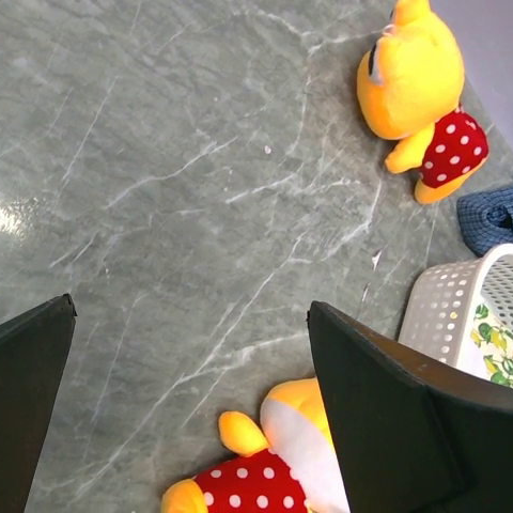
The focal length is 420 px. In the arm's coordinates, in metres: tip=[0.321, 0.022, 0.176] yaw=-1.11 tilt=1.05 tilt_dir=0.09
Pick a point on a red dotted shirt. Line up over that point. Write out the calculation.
Red dotted shirt: at (459, 146)
Where the gripper would land: (75, 295)
Offset right in the picture ~ 0.350 m
Offset up in the picture ~ 0.147 m
Picture right, in the arm's axes = (cos(yaw), sin(yaw)) = (cos(-1.11), sin(-1.11)) = (0.445, -0.896)
Picture up, in the arm's axes = (-sin(yaw), cos(yaw)) = (0.896, 0.445)
Move = offset right * picture right + offset up * picture up = 0.350 * (0.445, -0.896) + 0.147 * (0.896, 0.445) = (0.287, -0.248) m
New position = tip + move = (0.321, 0.022) + (0.287, -0.248) = (0.608, -0.226) m
Length of the move = sqrt(0.287**2 + (-0.248)**2) = 0.379 m
Lined up before moving (within 0.02 m)? 0.379 >= 0.02, so no
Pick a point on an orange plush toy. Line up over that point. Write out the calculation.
Orange plush toy: at (412, 75)
Where the gripper would land: (75, 295)
Offset right in the picture ~ 0.263 m
Offset up in the picture ~ 0.193 m
Picture right, in the arm's axes = (cos(yaw), sin(yaw)) = (cos(-1.11), sin(-1.11)) = (0.445, -0.896)
Picture up, in the arm's axes = (-sin(yaw), cos(yaw)) = (0.896, 0.445)
Move = offset right * picture right + offset up * picture up = 0.263 * (0.445, -0.896) + 0.193 * (0.896, 0.445) = (0.290, -0.150) m
New position = tip + move = (0.321, 0.022) + (0.290, -0.150) = (0.611, -0.128) m
Length of the move = sqrt(0.290**2 + (-0.150)**2) = 0.326 m
Lined up before moving (within 0.02 m)? 0.326 >= 0.02, so no
